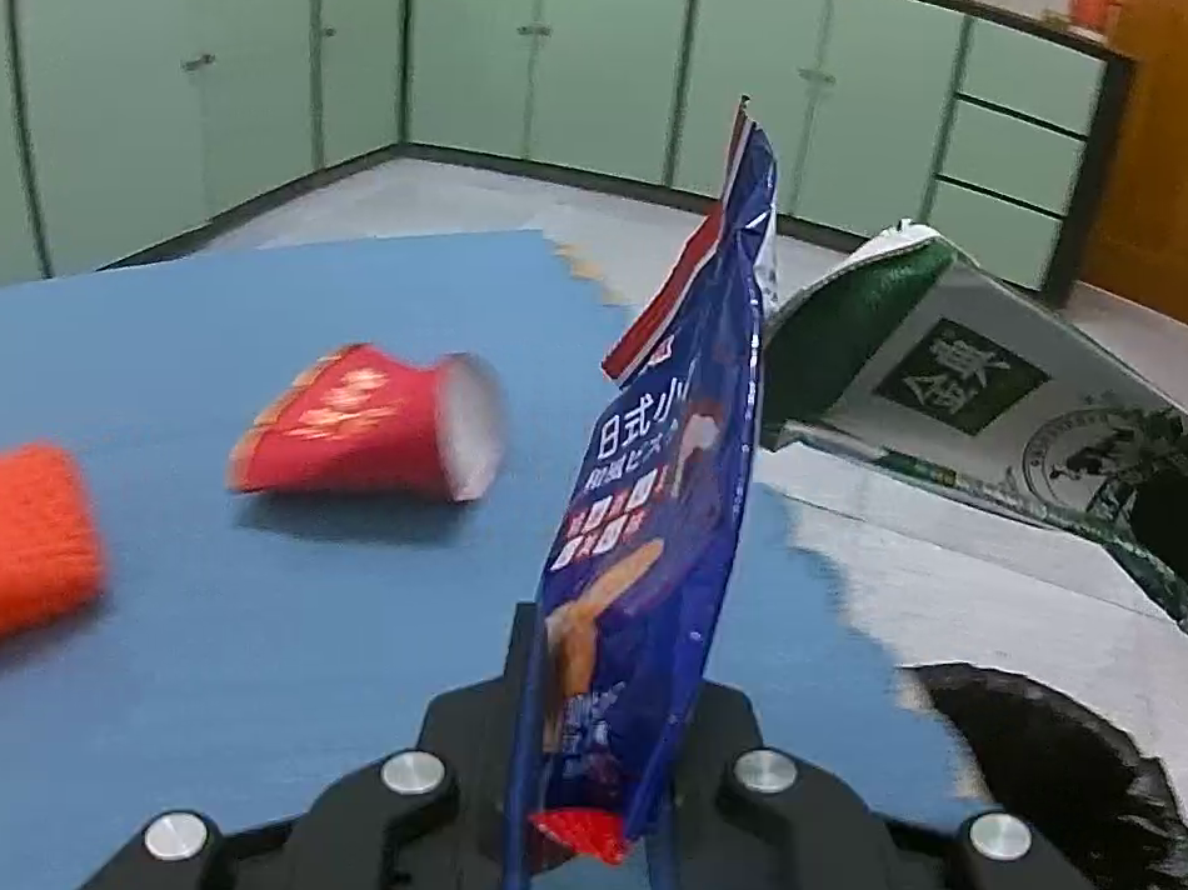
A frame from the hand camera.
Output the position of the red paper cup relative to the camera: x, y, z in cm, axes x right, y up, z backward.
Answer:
(-7.3, 0.2, -24.8)
